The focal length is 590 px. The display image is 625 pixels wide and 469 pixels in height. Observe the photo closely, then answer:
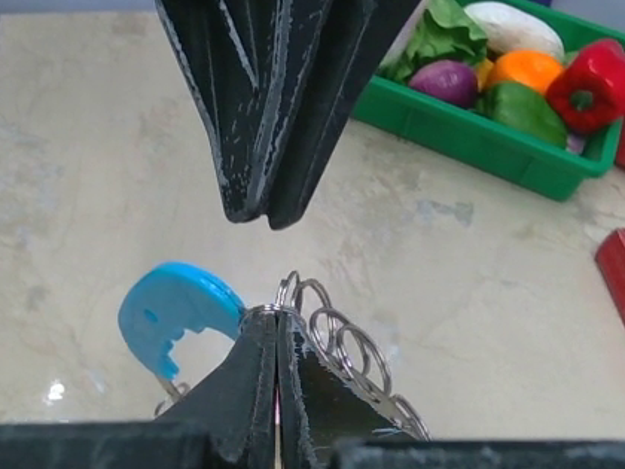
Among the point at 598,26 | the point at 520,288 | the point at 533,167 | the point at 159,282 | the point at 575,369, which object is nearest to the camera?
the point at 159,282

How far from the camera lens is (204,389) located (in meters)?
0.092

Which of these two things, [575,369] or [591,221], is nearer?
[575,369]

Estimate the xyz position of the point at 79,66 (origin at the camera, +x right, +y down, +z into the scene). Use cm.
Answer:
(-25.7, -18.5, 63.6)

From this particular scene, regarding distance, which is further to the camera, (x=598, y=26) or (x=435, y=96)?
(x=598, y=26)

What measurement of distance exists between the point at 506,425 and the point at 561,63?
0.435 m

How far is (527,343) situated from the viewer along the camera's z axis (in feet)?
1.589

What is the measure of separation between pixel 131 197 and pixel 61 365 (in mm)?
171

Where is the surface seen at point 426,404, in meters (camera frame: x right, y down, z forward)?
(0.085, 0.128, 0.440)

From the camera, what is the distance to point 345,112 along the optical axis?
0.536ft

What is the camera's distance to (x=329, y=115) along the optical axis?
6.36 inches

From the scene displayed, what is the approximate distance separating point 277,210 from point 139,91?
50.2 cm

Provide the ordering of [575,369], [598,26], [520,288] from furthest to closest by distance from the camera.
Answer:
[598,26] → [520,288] → [575,369]

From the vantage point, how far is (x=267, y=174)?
0.158 metres

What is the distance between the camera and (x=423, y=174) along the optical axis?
0.591 meters

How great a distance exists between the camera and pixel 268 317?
0.457 feet

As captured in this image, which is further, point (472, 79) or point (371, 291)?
point (472, 79)

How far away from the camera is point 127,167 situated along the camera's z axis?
0.552m

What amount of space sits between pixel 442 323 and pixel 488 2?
1.360ft

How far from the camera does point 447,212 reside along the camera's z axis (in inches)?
22.17

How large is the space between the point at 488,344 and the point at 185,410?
0.432 meters

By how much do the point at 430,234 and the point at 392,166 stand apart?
0.090 m

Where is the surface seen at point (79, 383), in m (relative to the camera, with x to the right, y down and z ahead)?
(-0.171, 0.109, 0.415)
